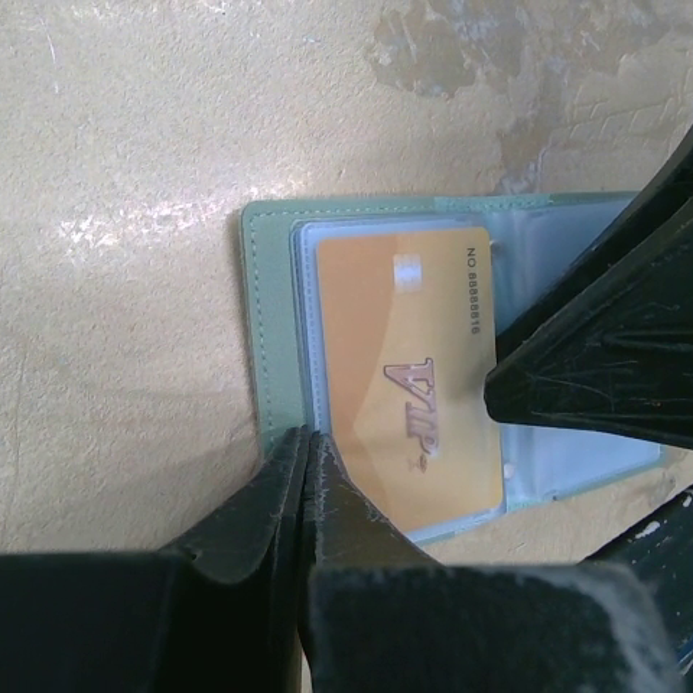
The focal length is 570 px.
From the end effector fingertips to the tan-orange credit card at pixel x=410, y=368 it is 35 millimeters.
